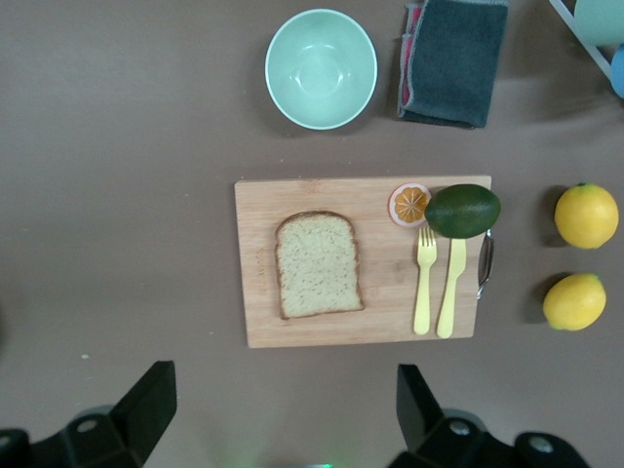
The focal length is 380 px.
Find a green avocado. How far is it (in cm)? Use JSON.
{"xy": [462, 210], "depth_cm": 43.4}
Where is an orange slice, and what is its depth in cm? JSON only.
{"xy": [410, 199], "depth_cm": 48.3}
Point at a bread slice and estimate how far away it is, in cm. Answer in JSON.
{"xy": [317, 258], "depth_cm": 49.7}
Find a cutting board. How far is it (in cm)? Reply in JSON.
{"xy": [265, 202], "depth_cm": 48.0}
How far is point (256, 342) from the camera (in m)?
0.539
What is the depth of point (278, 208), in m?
0.483
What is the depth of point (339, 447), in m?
0.616
